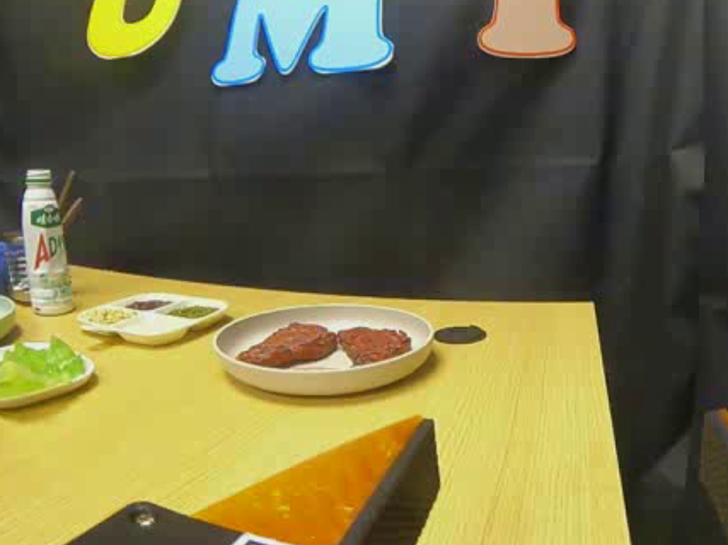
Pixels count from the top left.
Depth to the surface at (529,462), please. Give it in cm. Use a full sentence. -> The distance between the lens and the surface at (529,462) is 31.0 centimetres.
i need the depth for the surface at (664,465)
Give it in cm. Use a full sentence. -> The estimated depth of the surface at (664,465) from the camera is 64.7 centimetres.
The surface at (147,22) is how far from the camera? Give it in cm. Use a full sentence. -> From the viewpoint of this photo, the surface at (147,22) is 82.4 centimetres away.
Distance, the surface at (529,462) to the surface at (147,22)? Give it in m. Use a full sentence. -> From the surface at (529,462) to the surface at (147,22) it is 0.923 metres.
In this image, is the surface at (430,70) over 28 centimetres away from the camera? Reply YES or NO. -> YES
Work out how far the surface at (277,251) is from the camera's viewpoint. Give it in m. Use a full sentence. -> The depth of the surface at (277,251) is 0.785 metres.
